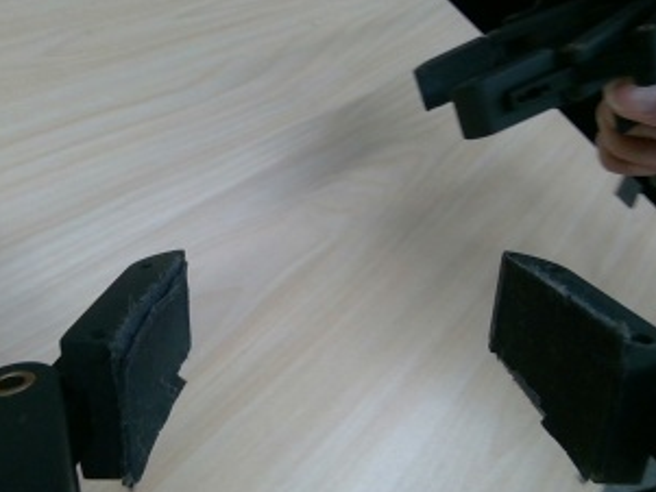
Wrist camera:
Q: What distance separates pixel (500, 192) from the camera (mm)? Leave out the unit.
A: 395
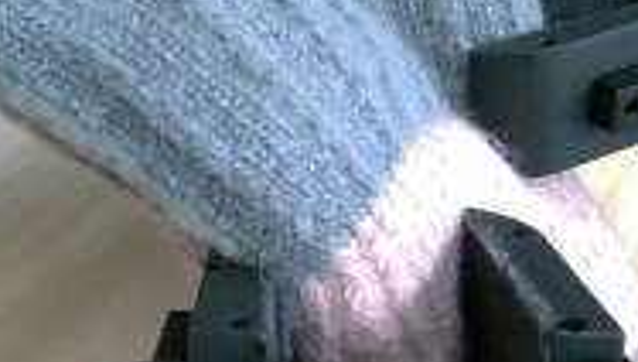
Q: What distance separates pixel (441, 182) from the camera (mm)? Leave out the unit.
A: 101
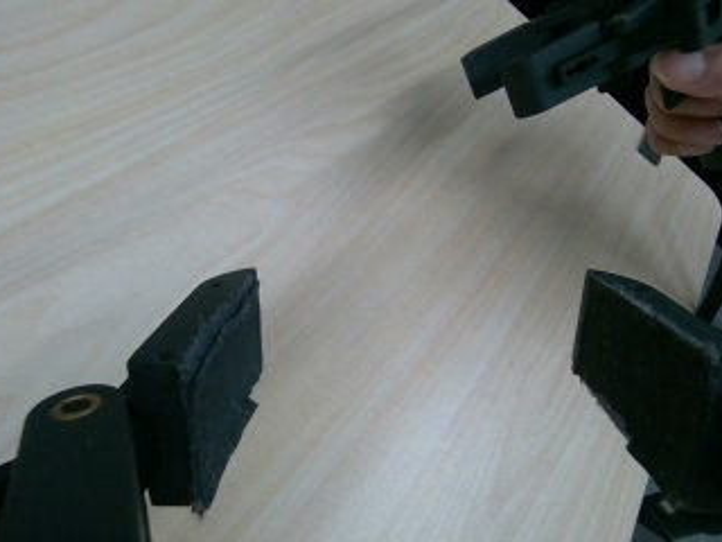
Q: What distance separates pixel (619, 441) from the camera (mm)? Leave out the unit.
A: 252
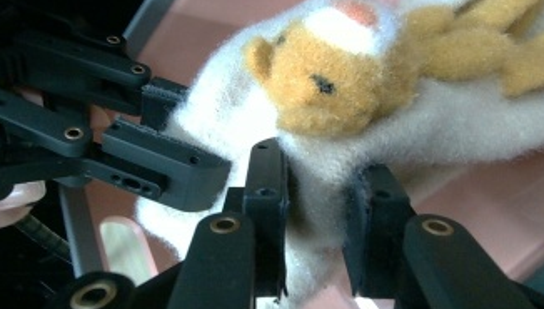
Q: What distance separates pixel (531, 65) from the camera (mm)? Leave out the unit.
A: 111
